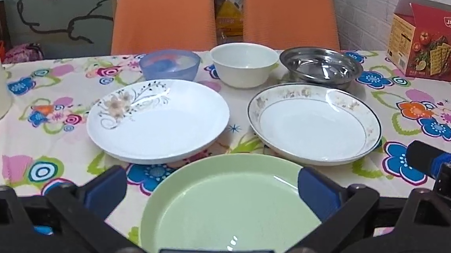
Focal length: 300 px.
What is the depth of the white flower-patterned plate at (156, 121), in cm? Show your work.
True size ~ 17.4 cm
Opposite edges: (86, 125), (228, 117)
Apparent size = sqrt((228 - 86)**2 + (125 - 117)**2) = 142 px
Depth = focal length * true size / apparent size = 300 * 17.4 / 142 = 36.8 cm
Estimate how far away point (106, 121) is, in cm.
36.7
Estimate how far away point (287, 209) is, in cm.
26.3
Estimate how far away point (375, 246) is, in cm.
5.7
